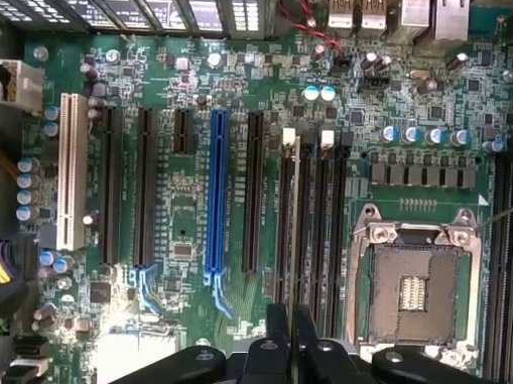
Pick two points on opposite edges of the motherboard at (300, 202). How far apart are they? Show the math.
Real span ≈ 27.8 cm
Edges: (21, 221), (499, 190)
Apparent span = √((499 − 21)² + (221 − 190)²) = 479 px
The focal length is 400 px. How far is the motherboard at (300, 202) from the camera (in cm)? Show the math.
Depth = focal length × real span ÷ apparent span = 400 × 27.8 ÷ 479 = 23.2 cm
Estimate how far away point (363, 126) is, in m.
0.23
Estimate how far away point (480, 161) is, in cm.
22.8
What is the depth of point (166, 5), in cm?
19.4
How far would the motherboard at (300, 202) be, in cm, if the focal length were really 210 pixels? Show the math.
Depth = focal length × real span ÷ apparent span = 210 × 27.8 ÷ 479 = 12.2 cm
